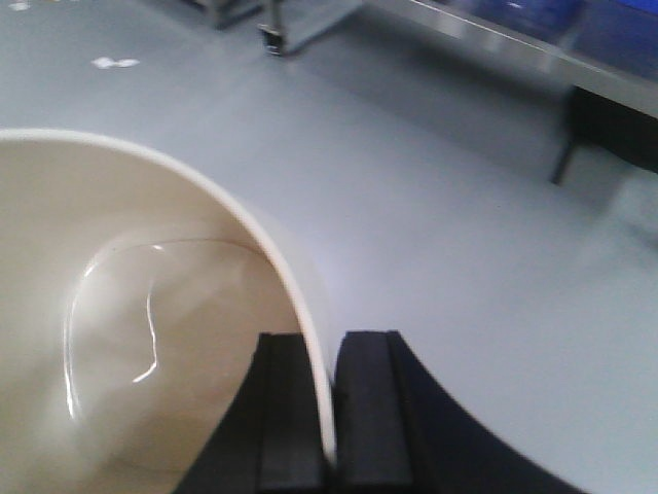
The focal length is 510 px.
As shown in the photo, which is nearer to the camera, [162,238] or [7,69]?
[162,238]

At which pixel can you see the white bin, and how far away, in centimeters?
[124,341], 23.0 centimeters

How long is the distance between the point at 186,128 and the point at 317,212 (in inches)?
20.83

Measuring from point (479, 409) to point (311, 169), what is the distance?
785 millimetres

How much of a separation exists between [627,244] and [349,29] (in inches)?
48.25

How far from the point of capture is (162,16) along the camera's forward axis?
1.973 meters

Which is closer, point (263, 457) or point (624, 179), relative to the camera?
point (263, 457)

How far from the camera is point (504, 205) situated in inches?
56.11

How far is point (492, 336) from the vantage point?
3.873ft

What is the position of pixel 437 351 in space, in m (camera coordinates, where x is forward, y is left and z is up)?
(1.155, -0.241, -0.276)

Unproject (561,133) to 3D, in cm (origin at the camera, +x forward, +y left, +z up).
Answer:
(161.3, -72.5, 30.1)

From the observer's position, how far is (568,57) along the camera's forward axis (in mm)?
1208

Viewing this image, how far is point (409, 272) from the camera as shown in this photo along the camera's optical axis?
4.209ft

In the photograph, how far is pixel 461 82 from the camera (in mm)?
1761

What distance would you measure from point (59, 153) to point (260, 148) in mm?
1396

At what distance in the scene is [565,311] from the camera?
48.27 inches

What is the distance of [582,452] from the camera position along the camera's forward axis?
40.53 inches
